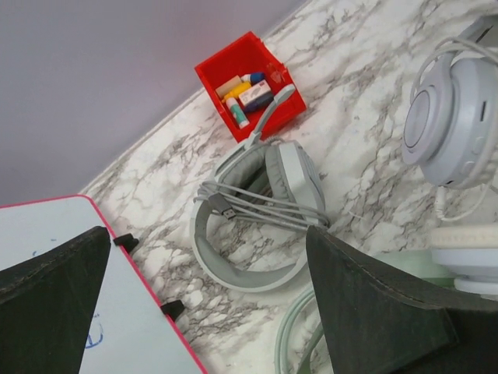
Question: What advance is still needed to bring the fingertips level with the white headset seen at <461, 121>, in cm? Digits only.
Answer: 8.7

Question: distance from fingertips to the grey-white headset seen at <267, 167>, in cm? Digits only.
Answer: 27.7

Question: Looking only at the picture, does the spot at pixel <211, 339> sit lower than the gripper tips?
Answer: yes

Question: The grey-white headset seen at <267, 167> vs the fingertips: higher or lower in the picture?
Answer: higher

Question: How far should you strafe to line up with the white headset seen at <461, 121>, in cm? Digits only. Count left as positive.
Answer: -15.9

